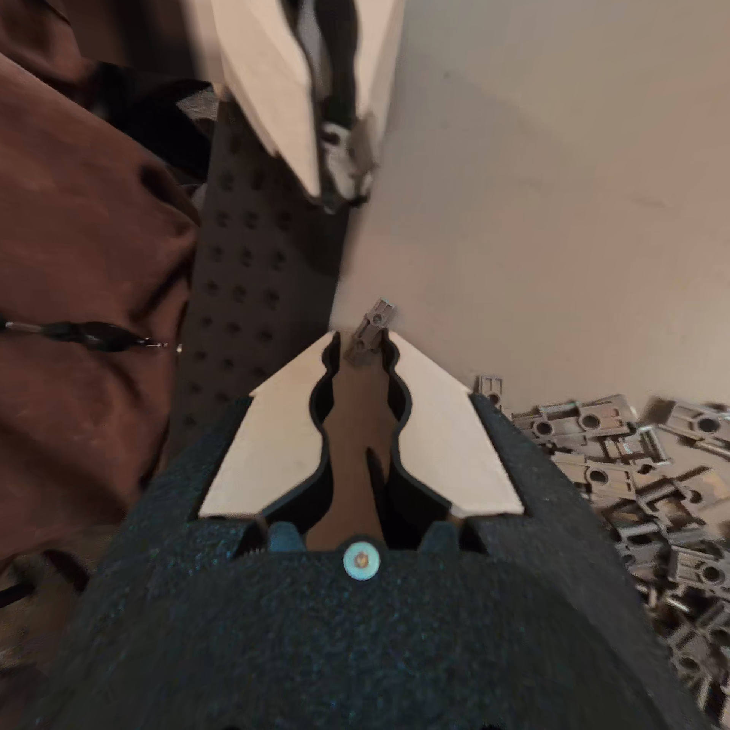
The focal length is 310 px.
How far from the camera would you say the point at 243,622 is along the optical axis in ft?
0.146

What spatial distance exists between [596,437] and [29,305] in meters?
0.325

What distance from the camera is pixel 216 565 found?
2.14 inches

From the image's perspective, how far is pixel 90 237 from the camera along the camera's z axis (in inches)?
8.43

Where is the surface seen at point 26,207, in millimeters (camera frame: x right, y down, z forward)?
(-208, -97, 189)

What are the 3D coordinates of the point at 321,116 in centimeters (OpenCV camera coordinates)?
(-1.1, -6.2, 7.7)

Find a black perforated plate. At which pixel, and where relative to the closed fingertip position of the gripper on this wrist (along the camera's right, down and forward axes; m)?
(245, 276), offset (-0.069, -0.036, 0.025)

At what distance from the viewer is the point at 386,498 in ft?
0.529

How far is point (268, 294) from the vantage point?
171 mm

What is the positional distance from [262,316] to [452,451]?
0.134 m

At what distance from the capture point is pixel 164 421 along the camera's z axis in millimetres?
273

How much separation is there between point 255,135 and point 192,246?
12.5 cm

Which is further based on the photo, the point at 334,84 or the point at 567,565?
the point at 334,84

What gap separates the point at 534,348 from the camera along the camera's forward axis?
5.25 inches

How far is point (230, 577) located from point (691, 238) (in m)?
0.174

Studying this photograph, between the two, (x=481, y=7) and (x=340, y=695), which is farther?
(x=481, y=7)

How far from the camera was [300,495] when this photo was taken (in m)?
0.067

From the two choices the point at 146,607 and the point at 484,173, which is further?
the point at 484,173
